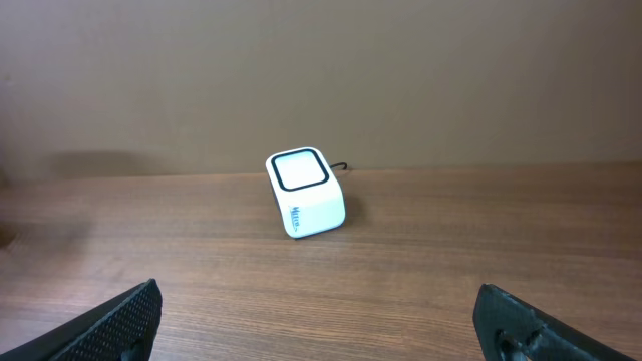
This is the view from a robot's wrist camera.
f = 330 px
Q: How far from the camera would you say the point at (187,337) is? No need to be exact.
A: 32 cm
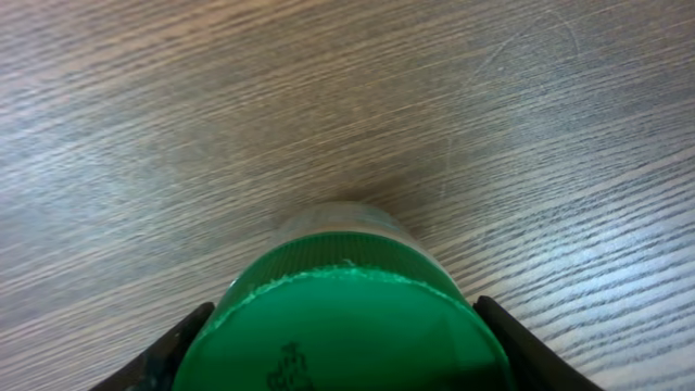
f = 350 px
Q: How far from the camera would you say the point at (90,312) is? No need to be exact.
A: 16 cm
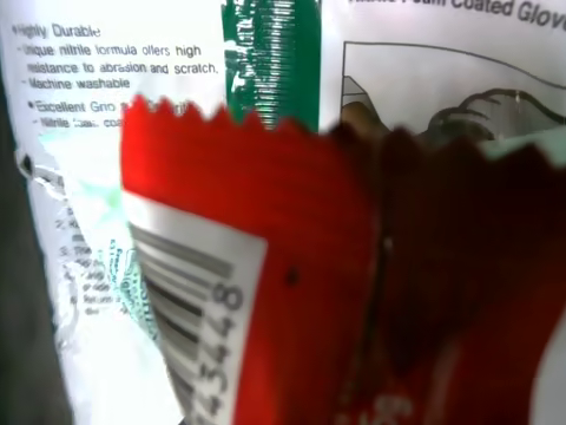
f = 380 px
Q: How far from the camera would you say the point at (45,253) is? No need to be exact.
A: 11 cm
